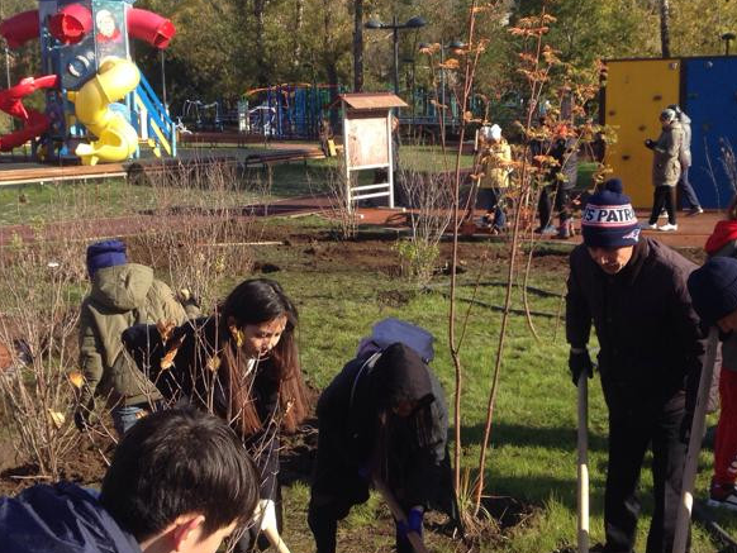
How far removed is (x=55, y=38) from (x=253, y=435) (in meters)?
24.4

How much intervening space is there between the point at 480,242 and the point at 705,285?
1043cm

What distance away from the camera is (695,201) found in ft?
53.3

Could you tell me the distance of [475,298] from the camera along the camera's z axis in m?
10.4

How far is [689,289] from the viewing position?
3.49m

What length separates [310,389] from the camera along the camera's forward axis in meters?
7.26

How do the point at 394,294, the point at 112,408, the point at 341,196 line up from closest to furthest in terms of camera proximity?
the point at 112,408, the point at 394,294, the point at 341,196

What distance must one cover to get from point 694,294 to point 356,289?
7575 mm

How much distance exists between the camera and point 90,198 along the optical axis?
618 inches

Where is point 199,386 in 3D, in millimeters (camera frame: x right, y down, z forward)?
(-621, 407, 4101)

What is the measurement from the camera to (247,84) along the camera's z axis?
35218 mm

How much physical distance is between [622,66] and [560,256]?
7.41 metres

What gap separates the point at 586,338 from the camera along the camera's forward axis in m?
4.66

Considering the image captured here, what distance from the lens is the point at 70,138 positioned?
26552 millimetres

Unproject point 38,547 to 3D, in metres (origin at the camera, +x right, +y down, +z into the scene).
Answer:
(-0.52, 0.43, 1.76)

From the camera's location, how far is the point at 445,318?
9.50m

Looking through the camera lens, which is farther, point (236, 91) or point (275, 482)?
point (236, 91)

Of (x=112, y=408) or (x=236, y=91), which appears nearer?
(x=112, y=408)

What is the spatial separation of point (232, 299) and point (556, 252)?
953cm

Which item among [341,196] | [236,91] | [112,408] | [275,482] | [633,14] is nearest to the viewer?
[275,482]

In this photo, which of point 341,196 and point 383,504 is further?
point 341,196

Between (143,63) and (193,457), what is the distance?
4530 centimetres

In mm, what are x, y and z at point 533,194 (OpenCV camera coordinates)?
(1418, -705, 9431)
